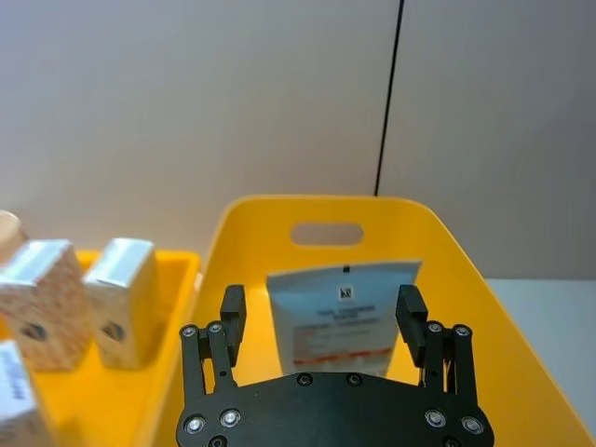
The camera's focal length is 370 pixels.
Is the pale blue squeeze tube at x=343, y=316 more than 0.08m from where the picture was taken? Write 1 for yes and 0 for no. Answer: 1
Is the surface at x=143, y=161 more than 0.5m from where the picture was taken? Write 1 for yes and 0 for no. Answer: 0
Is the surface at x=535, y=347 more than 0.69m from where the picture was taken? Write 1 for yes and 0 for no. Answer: 0
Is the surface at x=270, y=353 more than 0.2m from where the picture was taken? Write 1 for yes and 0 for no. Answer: 1
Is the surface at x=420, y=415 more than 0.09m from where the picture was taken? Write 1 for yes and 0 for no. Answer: 1
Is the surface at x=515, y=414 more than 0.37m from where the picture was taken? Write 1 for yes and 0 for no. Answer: 0
